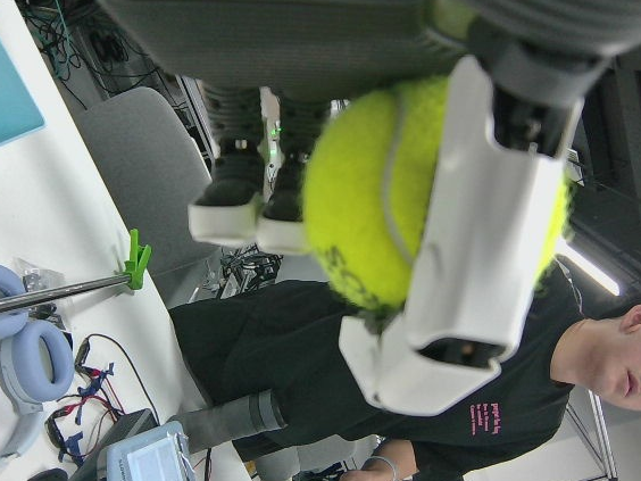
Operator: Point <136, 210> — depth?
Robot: It's 54.1 in away.
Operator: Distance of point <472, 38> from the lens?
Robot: It's 3.3 in away.
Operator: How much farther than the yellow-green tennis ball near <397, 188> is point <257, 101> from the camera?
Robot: 1.6 in farther.
